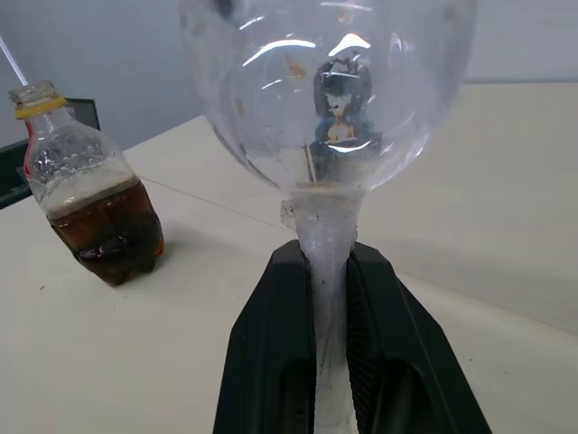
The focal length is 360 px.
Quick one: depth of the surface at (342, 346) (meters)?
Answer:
0.083 meters, roughly.
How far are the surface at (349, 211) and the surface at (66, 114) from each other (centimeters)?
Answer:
It comes to 23.7 centimeters.
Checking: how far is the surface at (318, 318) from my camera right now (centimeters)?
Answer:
The camera is 8.1 centimeters from the surface at (318, 318).
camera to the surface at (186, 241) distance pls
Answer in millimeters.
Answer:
That's 319 millimeters.
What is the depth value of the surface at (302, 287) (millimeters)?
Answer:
It's roughly 70 millimeters from the lens.
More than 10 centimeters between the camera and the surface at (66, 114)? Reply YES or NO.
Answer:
YES
